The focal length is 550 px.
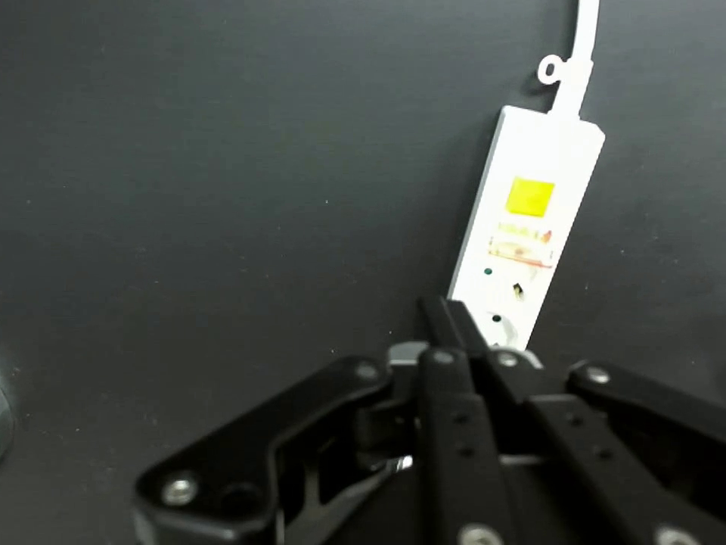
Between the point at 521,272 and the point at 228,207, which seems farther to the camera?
the point at 228,207

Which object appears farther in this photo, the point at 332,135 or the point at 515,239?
the point at 332,135

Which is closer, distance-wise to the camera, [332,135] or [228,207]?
[332,135]

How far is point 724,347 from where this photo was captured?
1.158 ft

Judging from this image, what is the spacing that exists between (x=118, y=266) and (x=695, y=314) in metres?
0.388

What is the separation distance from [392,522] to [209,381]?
37.4cm

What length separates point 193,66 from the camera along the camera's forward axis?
0.335 meters

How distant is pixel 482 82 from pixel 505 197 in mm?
66

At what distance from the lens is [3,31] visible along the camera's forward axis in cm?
34.5

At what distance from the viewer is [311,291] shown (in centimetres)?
38.5

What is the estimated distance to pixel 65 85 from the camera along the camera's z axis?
1.158 ft

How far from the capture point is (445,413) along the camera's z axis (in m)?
0.100

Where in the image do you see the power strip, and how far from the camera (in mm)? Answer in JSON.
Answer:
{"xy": [545, 156], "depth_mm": 297}

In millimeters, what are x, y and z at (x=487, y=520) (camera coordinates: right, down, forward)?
(16, 32, 72)

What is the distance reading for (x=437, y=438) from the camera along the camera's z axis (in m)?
0.093

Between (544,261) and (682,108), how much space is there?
107 mm

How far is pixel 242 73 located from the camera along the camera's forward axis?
332mm

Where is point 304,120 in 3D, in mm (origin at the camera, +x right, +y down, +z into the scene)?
(-36, -93, 338)
